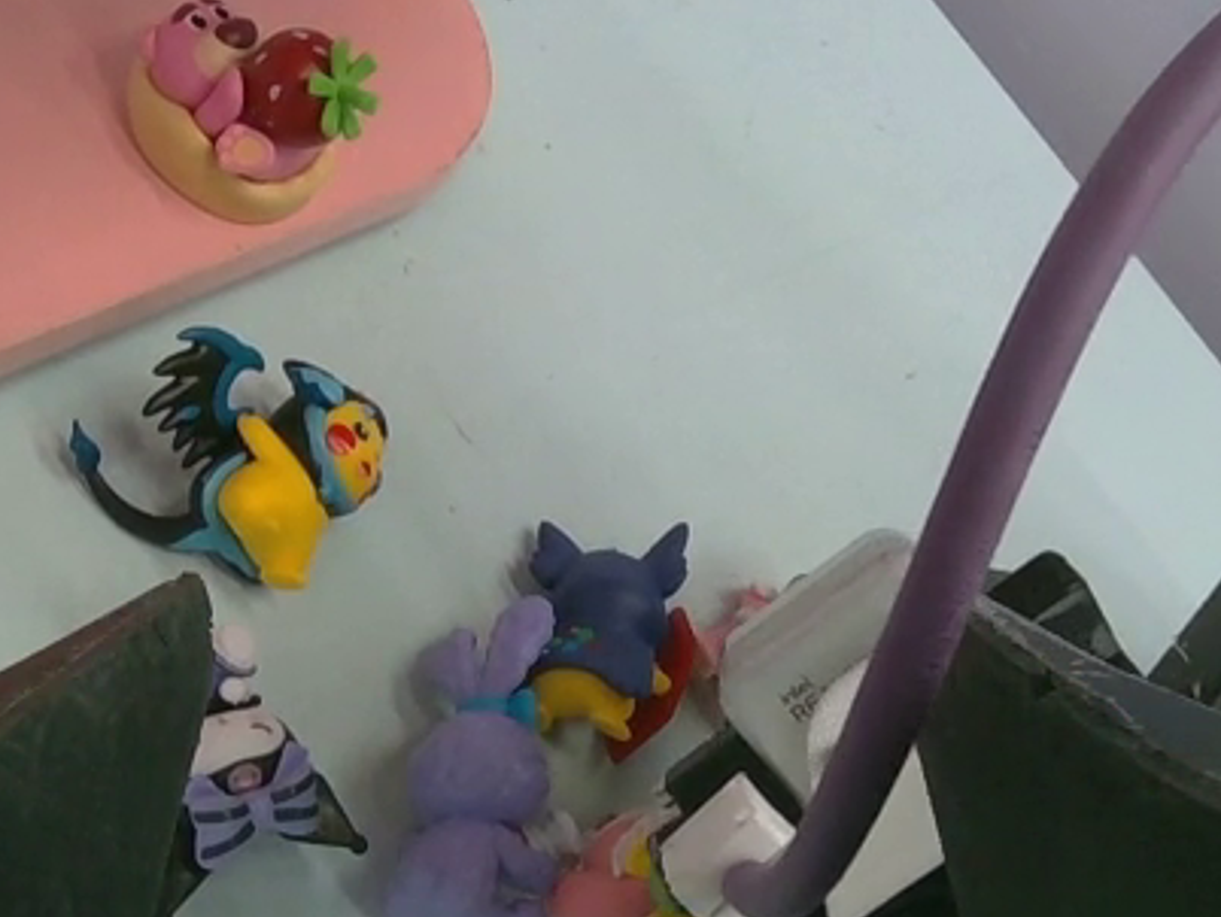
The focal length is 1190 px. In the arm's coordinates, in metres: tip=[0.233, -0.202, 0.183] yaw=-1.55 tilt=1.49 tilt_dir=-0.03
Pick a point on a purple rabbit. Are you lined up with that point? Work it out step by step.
Purple rabbit: at (481, 790)
Spot straight below the gripper: (201, 910)
Gap right in the image ≈ 0.056 m
Gap up in the image ≈ 0.026 m
Image right, in the arm's axes = (cos(yaw), sin(yaw)) = (cos(-1.55), sin(-1.55)) = (0.021, -1.000)
Image up, in the arm's axes = (-sin(yaw), cos(yaw)) = (1.000, 0.021)
Move = gap right × image right + gap up × image up = 0.056 × (0.021, -1.000) + 0.026 × (1.000, 0.021) = (0.027, -0.055) m
New position = tip + move = (0.233, -0.202) + (0.027, -0.055) = (0.260, -0.257) m
Length of the move = √(0.027² + (-0.055)²) = 0.061 m
Lined up (within 0.02 m)? 0.061 ≥ 0.02, so no
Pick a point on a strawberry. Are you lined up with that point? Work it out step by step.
Strawberry: at (293, 86)
Spot straight below the gripper: (201, 910)
Gap right in the image ≈ -0.026 m (measured parallel to the ground, though from here the point appears right of the landing spot)
Gap up in the image ≈ 0.190 m
Image right, in the arm's axes = (cos(yaw), sin(yaw)) = (cos(-1.55), sin(-1.55)) = (0.021, -1.000)
Image up, in the arm's axes = (-sin(yaw), cos(yaw)) = (1.000, 0.021)
Move = gap right × image right + gap up × image up = -0.026 × (0.021, -1.000) + 0.190 × (1.000, 0.021) = (0.189, 0.030) m
New position = tip + move = (0.233, -0.202) + (0.189, 0.030) = (0.422, -0.172) m
Length of the move = √(0.189² + 0.030²) = 0.191 m
Lined up (within 0.02 m)? 0.191 ≥ 0.02, so no
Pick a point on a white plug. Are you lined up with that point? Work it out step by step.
White plug: at (718, 848)
Spot straight below the gripper: (201, 910)
Gap right in the image ≈ 0.071 m
Gap up in the image ≈ -0.004 m
Image right, in the arm's axes = (cos(yaw), sin(yaw)) = (cos(-1.55), sin(-1.55)) = (0.021, -1.000)
Image up, in the arm's axes = (-sin(yaw), cos(yaw)) = (1.000, 0.021)
Move = gap right × image right + gap up × image up = 0.071 × (0.021, -1.000) + (-0.004) × (1.000, 0.021) = (-0.003, -0.071) m
New position = tip + move = (0.233, -0.202) + (-0.003, -0.071) = (0.230, -0.273) m
Length of the move = √((-0.003)² + (-0.071)²) = 0.071 m
Lined up (within 0.02 m)? 0.071 ≥ 0.02, so no
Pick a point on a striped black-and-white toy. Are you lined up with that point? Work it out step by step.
Striped black-and-white toy: at (250, 766)
Spot straight below the gripper: (201, 910)
Gap right in the image ≈ -0.001 m
Gap up in the image ≈ 0.024 m
Image right, in the arm's axes = (cos(yaw), sin(yaw)) = (cos(-1.55), sin(-1.55)) = (0.021, -1.000)
Image up, in the arm's axes = (-sin(yaw), cos(yaw)) = (1.000, 0.021)
Move = gap right × image right + gap up × image up = -0.001 × (0.021, -1.000) + 0.024 × (1.000, 0.021) = (0.024, 0.002) m
New position = tip + move = (0.233, -0.202) + (0.024, 0.002) = (0.257, -0.200) m
Length of the move = √(0.024² + 0.002²) = 0.024 m
Lined up (within 0.02 m)? 0.024 ≥ 0.02, so no
